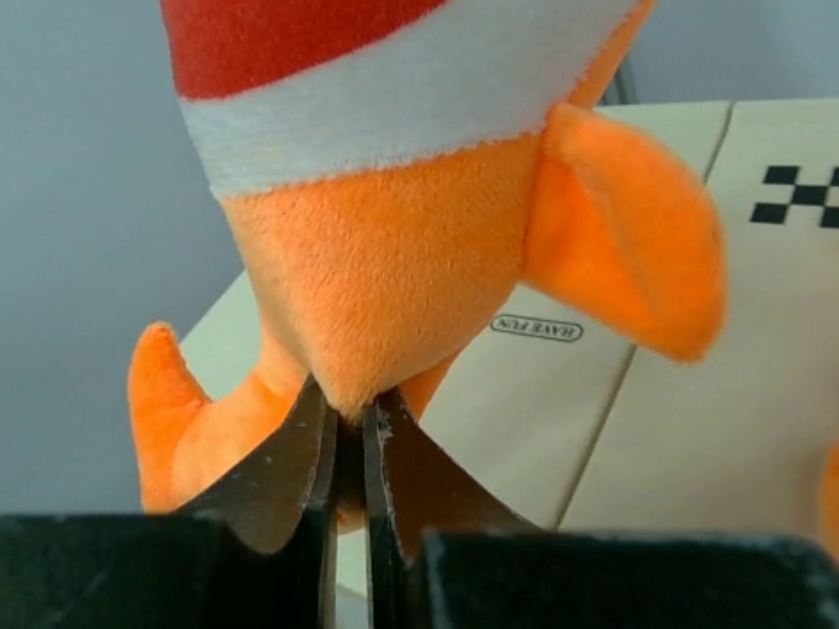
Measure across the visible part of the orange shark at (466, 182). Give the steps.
Real size ≈ 8.2 cm
Endpoints: (210, 182), (697, 182)
Size in the image = 697 - 210 = 487 px
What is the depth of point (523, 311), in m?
0.295
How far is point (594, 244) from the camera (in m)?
0.122
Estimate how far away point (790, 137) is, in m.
0.306
